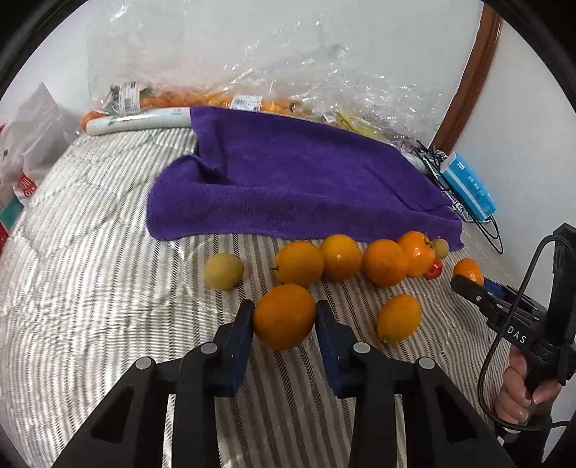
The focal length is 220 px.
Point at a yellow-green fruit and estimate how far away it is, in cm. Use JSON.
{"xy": [223, 271], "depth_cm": 13.3}
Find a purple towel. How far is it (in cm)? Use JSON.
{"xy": [295, 180], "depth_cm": 23.8}
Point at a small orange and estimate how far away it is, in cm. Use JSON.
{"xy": [284, 319], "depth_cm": 9.8}
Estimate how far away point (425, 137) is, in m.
0.564
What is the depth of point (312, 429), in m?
0.096
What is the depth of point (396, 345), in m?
0.144
